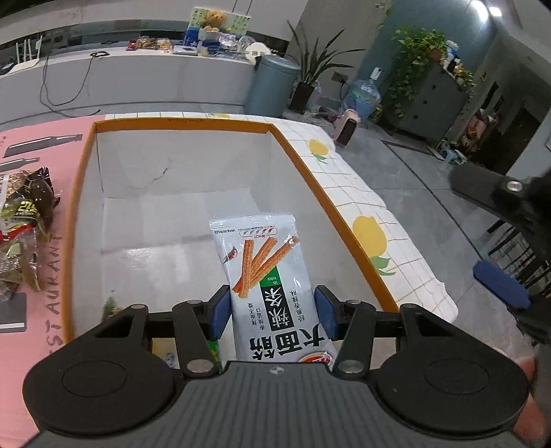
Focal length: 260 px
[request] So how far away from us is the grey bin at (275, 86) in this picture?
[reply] 127.5 cm
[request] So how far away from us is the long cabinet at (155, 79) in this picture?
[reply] 111.1 cm
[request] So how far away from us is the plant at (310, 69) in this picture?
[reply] 153.4 cm
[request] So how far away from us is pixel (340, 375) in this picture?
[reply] 5.8 cm
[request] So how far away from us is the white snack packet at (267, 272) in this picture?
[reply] 13.5 cm
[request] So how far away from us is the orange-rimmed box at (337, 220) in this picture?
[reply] 22.0 cm
